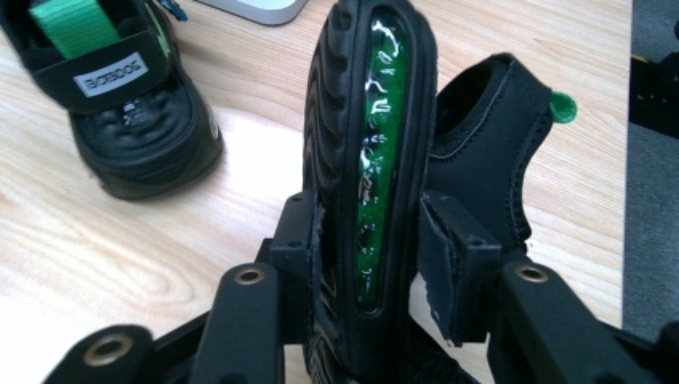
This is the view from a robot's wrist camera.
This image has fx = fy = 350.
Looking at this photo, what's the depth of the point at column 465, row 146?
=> 10.9 centimetres
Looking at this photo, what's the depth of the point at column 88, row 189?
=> 19.5 centimetres
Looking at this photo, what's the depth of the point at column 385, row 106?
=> 9.0 centimetres
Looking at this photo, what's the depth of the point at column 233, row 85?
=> 23.8 centimetres
